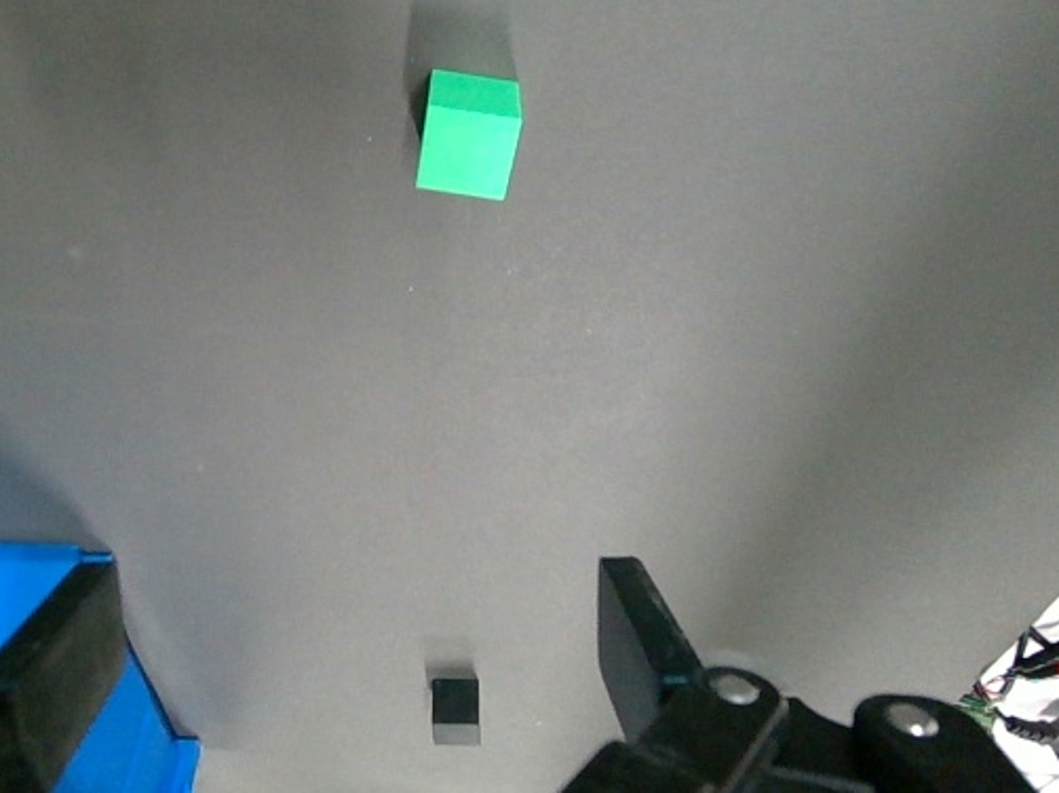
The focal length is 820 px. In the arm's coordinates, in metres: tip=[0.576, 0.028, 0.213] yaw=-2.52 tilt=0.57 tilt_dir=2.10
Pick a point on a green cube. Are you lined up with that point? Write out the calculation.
Green cube: pixel (467, 136)
Going straight down, the gripper lands at: (415, 129)
Offset right in the picture ≈ 0.021 m
Offset up in the picture ≈ 0.014 m
Picture right, in the arm's axes = (cos(yaw), sin(yaw)) = (cos(-2.52), sin(-2.52)) = (-0.813, -0.582)
Picture up, in the arm's axes = (-sin(yaw), cos(yaw)) = (0.582, -0.813)
Move = offset right * picture right + offset up * picture up = 0.021 * (-0.813, -0.582) + 0.014 * (0.582, -0.813) = (-0.009, -0.024) m
New position = tip + move = (0.576, 0.028) + (-0.009, -0.024) = (0.567, 0.004) m
Length of the move = sqrt((-0.009)^2 + (-0.024)^2) = 0.026 m
Lined up (within 0.02 m)? 0.026 >= 0.02, so no
